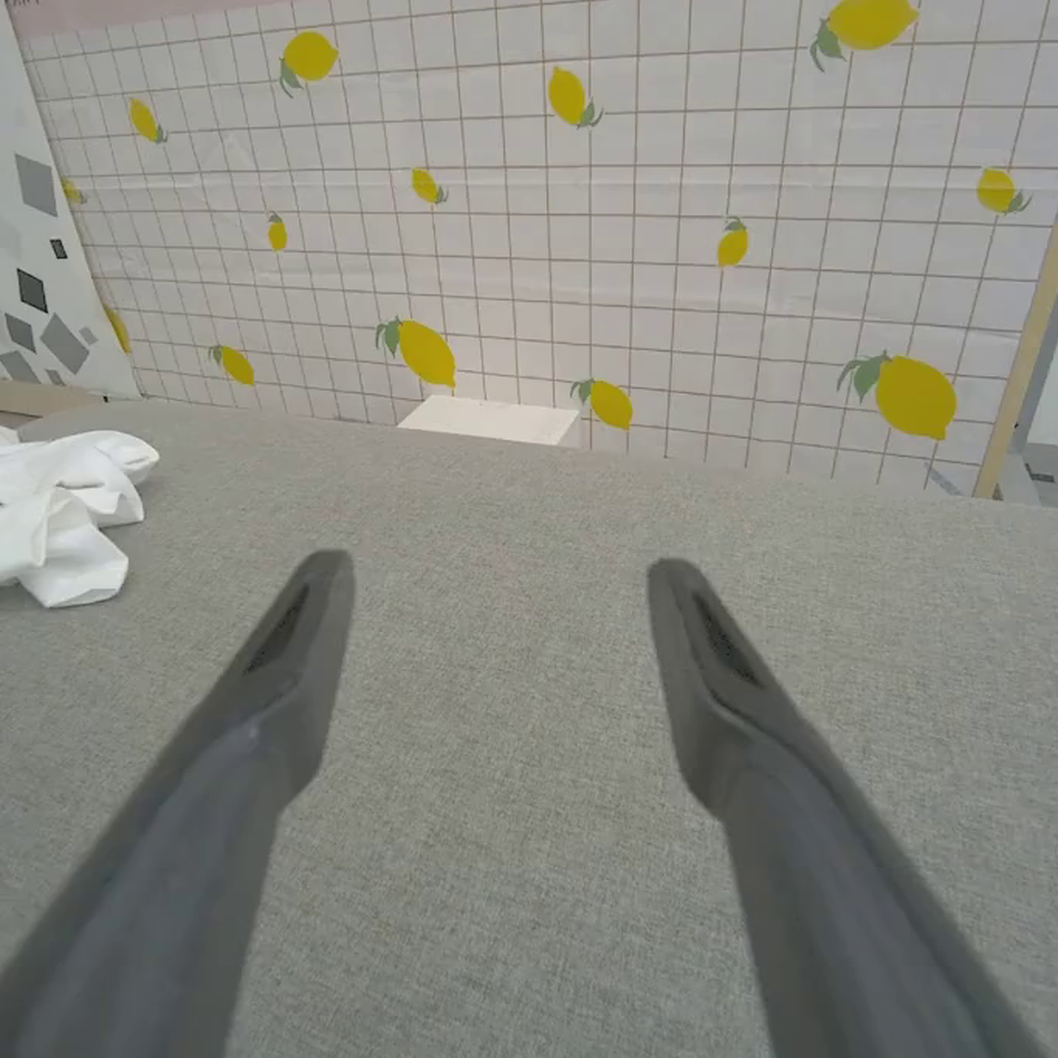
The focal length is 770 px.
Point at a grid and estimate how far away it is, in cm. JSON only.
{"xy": [570, 288], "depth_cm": 91.3}
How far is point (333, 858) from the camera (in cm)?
22.7
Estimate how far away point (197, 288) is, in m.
1.151
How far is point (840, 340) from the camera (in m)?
0.817
